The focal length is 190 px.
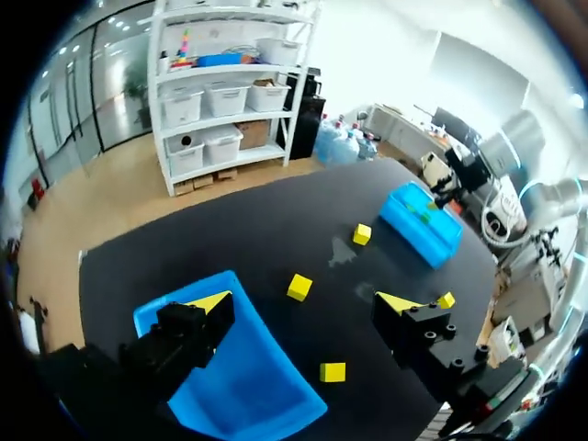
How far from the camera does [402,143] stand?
8.955 feet

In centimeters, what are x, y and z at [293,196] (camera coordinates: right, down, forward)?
(-2.3, -7.0, 47.5)

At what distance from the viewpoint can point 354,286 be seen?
0.34 m

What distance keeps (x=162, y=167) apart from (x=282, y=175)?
41.65 inches

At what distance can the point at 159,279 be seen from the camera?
0.27m

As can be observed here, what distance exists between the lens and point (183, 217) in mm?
365

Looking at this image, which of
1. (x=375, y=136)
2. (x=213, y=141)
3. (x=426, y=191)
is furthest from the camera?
(x=375, y=136)

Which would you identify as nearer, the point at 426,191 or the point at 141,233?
the point at 141,233

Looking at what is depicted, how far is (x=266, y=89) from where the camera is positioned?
1156 mm

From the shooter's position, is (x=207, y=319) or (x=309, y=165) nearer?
(x=207, y=319)

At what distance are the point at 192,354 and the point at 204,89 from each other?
156.7 centimetres

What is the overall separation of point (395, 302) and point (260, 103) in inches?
60.43

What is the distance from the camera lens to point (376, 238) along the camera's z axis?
43.7 centimetres

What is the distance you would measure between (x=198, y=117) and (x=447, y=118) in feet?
9.52

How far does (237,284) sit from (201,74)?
1.74 meters

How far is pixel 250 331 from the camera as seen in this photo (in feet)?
0.84

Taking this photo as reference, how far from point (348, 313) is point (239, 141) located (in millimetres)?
1443

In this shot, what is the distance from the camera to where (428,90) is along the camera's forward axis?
7.102 feet

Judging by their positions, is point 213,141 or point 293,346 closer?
point 293,346

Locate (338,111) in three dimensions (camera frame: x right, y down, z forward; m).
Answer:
(0.504, -1.598, 2.376)

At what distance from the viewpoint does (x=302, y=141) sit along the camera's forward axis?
176.8 cm

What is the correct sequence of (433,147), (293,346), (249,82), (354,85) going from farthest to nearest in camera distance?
(433,147) → (354,85) → (249,82) → (293,346)

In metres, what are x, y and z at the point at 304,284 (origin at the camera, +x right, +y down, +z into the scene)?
(0.003, 0.096, 0.300)
